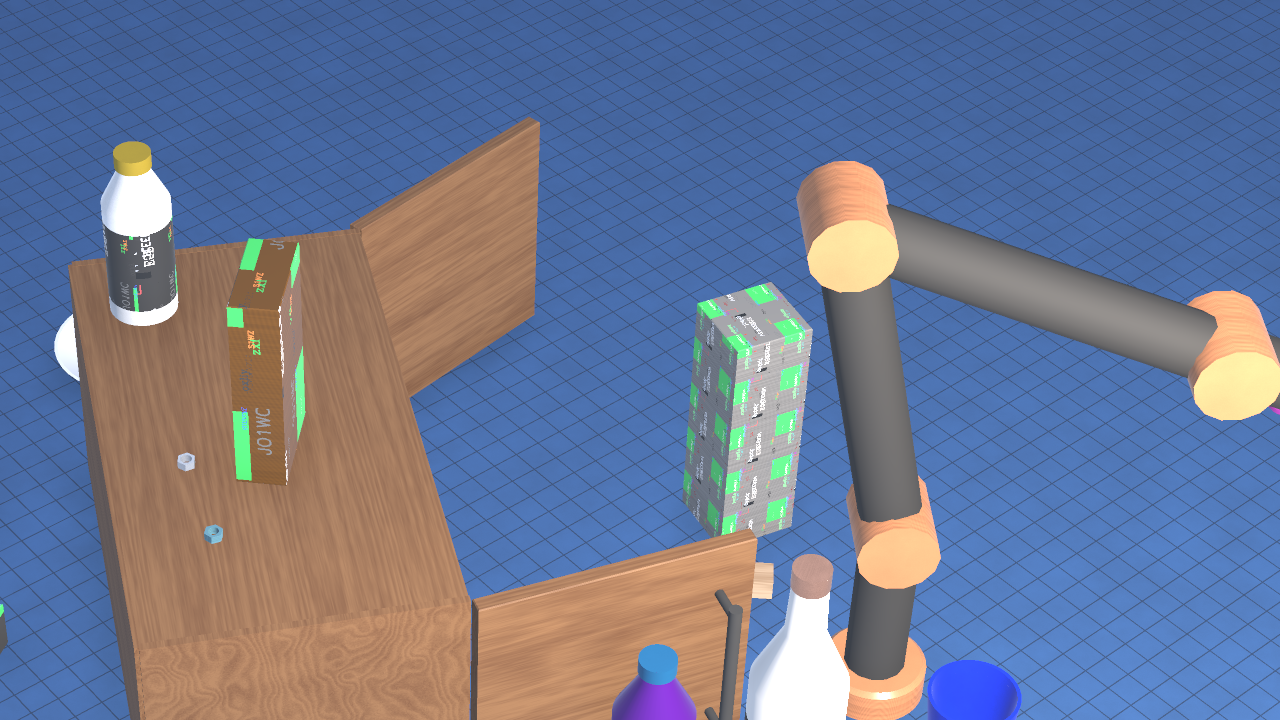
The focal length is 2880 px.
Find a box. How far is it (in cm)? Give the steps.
Location: (746, 411)
Edges: (689, 405), (803, 414)
Apparent size = √((803 - 689)² + (414 - 405)²) = 114 px
Physical size ≈ 10.0 cm
Depth = focal length × physical size / apparent size = 2880 × 10.0 / 114 = 252.6 cm
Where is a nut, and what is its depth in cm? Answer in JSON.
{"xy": [187, 459], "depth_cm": 225.3}
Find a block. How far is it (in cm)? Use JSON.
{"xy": [763, 580], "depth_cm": 248.1}
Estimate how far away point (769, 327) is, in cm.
241.8
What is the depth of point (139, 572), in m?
2.158
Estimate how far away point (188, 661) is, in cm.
211.5
